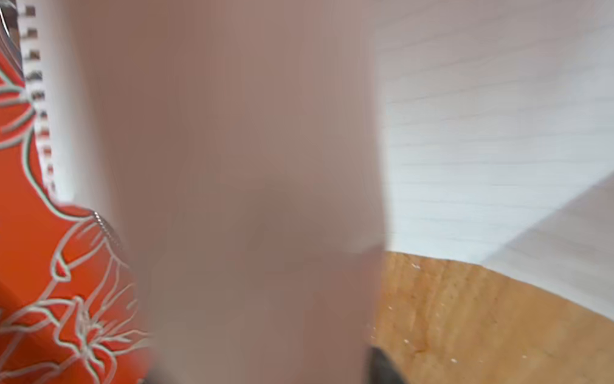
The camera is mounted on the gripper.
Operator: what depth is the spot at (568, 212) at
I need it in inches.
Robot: Approx. 4.9 in
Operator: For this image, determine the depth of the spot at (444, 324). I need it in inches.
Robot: Approx. 8.1 in
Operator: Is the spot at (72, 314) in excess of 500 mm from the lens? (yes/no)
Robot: Yes
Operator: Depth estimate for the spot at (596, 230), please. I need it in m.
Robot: Approx. 0.124 m
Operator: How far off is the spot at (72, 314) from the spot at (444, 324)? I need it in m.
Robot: Approx. 0.673 m
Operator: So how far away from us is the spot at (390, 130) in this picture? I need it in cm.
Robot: Approx. 14.1 cm
